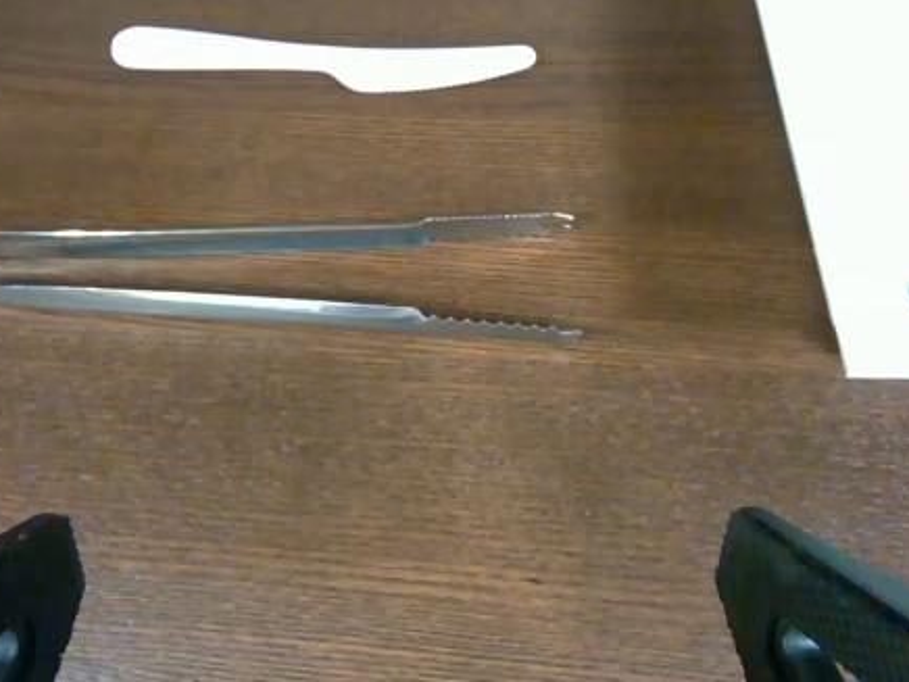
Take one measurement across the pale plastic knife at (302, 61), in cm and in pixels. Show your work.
Physical size: about 17.2 cm
Opposite edges: (111, 52), (517, 72)
Size in pixels = sqrt((517 - 111)^2 + (72 - 52)^2) = 406 px
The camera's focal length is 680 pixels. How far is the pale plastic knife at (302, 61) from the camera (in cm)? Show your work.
Distance = focal length * physical size / size in pixels = 680 * 17.2 / 406 = 28.8 cm
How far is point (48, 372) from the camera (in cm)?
22.2
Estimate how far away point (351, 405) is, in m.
0.21
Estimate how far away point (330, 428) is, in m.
0.20
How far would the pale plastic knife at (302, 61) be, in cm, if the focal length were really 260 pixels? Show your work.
Distance = focal length * physical size / size in pixels = 260 * 17.2 / 406 = 11.0 cm
